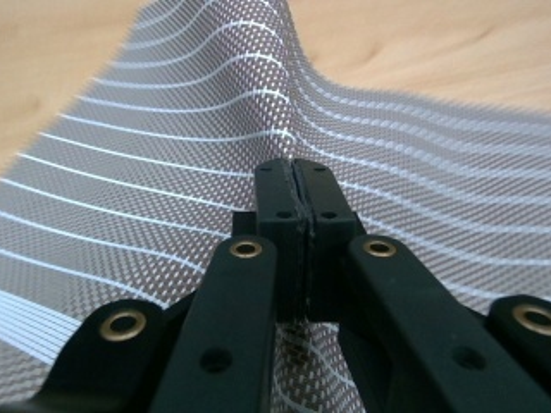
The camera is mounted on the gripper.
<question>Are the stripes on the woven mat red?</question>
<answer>No, the stripes on the woven mat are white.</answer>
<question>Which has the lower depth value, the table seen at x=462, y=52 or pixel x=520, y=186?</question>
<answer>pixel x=520, y=186</answer>
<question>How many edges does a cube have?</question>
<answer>A cube has twelve edges.</answer>
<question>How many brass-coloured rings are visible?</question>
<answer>There are four brass-coloured rings visible.</answer>
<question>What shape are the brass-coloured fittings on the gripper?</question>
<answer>They are round rings with a hole in the middle.</answer>
